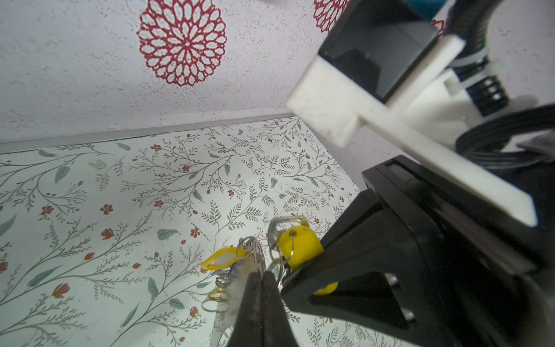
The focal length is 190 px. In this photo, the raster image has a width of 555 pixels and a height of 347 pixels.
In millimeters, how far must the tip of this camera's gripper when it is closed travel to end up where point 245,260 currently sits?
28

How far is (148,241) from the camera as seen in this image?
0.310 m

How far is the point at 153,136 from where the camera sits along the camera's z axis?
0.427 meters

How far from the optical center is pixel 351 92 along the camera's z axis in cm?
6.8

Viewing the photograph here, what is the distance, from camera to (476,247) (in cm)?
6.5

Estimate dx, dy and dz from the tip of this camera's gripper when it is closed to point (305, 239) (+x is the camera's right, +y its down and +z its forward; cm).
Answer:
(2.6, -1.5, 1.5)

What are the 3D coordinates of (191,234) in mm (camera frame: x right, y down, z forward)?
(-121, 103, 340)

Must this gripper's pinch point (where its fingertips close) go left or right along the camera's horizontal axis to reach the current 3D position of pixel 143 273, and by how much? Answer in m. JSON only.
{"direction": "left", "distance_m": 0.170}

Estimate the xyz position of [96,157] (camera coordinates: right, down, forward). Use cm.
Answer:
(-29.9, -2.5, 35.4)

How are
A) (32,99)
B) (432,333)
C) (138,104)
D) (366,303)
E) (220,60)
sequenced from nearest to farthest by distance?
(432,333), (366,303), (32,99), (138,104), (220,60)

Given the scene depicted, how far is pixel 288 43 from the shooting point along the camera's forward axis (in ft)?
1.690

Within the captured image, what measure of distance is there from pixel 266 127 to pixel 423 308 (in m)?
0.553

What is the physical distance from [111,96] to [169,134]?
0.119 metres

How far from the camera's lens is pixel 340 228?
0.113m

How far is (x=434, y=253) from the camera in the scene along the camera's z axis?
0.244 ft

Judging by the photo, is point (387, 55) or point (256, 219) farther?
point (256, 219)

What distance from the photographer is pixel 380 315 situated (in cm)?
10.2

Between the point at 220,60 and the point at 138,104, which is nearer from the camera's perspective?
the point at 138,104

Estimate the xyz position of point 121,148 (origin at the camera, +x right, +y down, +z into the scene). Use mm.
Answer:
(-273, -42, 381)

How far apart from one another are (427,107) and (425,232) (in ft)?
0.142

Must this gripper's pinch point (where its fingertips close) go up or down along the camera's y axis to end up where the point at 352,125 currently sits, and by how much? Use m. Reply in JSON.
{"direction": "up", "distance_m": 0.067}

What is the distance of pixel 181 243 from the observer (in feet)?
1.068

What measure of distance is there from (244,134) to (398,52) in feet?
1.622

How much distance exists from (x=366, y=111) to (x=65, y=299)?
14.52 inches

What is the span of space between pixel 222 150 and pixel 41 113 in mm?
320

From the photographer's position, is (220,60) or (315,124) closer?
(315,124)

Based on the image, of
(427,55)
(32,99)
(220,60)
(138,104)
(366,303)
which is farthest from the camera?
(220,60)
